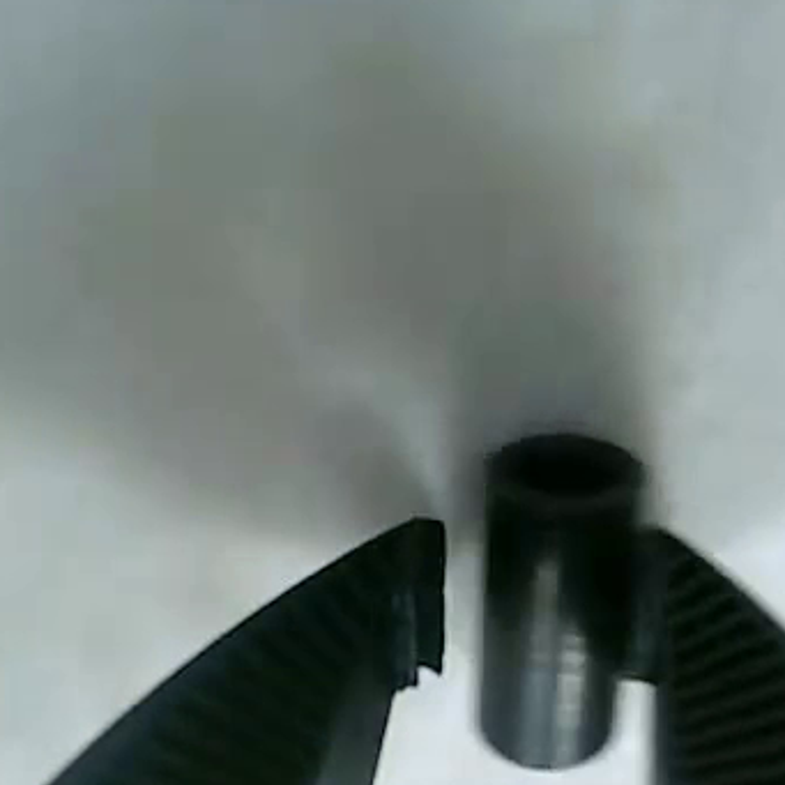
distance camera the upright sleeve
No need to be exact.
Approximately 11 cm.
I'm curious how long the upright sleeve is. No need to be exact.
Around 4 cm, longest side.
